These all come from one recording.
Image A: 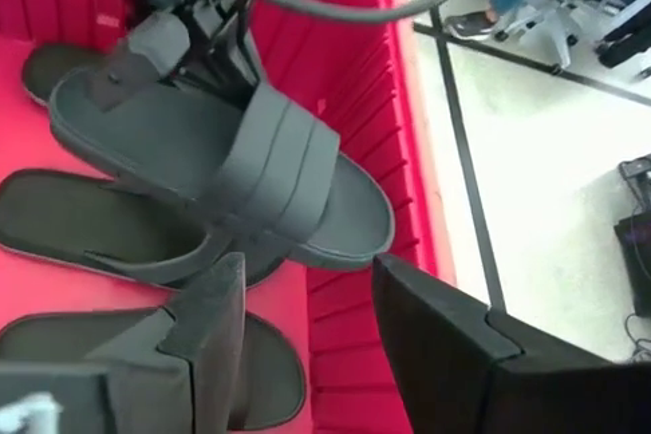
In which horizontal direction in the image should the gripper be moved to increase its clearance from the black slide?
Right.

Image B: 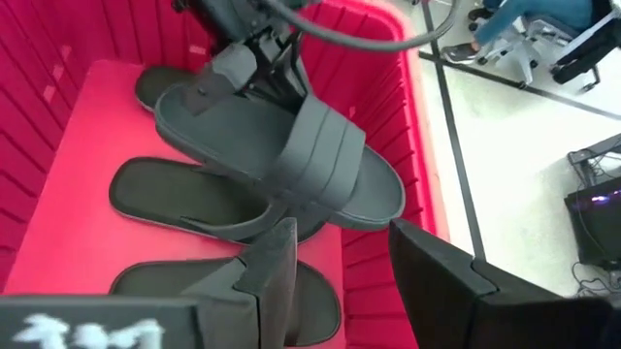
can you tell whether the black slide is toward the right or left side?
Left.

